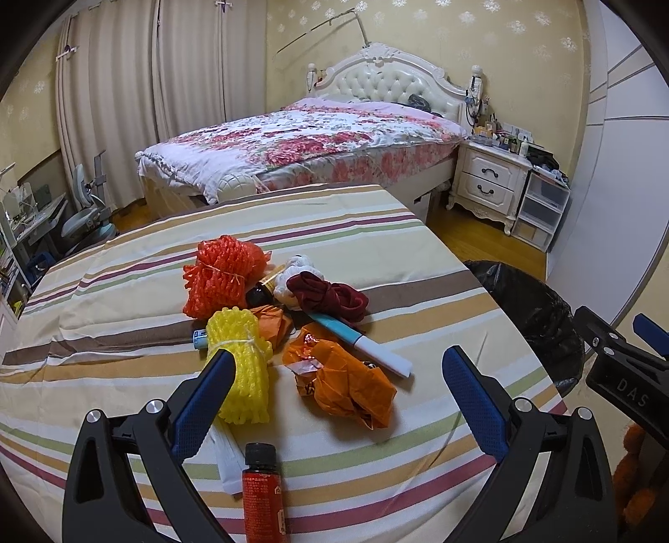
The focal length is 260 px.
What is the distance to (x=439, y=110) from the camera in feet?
5.47

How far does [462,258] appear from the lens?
133.1cm

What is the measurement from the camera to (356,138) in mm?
846

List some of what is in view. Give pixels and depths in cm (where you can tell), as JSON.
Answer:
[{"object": "white nightstand", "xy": [489, 180], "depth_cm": 143.7}, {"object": "floral-covered bed", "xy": [301, 142], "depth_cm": 71.9}, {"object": "white-and-teal pen", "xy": [368, 347], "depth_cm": 18.1}, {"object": "dark red cloth", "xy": [330, 297], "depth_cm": 20.0}, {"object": "desk chair", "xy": [88, 213]}, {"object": "yellow foam net", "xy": [243, 368]}]

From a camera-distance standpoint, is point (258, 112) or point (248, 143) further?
point (258, 112)

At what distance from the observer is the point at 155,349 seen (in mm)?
190

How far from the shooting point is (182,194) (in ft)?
2.32

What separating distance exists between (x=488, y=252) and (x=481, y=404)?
158.9 centimetres

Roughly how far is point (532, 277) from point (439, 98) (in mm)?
2009

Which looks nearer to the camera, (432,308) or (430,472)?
(430,472)

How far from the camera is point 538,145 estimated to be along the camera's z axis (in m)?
1.29

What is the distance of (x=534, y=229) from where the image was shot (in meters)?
1.41

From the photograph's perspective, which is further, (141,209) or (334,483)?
(141,209)

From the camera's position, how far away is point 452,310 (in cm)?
22.5

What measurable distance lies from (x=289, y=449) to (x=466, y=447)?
0.398 feet

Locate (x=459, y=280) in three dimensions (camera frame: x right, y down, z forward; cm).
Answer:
(13.2, 0.0, 25.6)

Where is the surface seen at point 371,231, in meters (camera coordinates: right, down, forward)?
(0.042, -0.062, 0.322)

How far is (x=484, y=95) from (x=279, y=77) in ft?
8.04
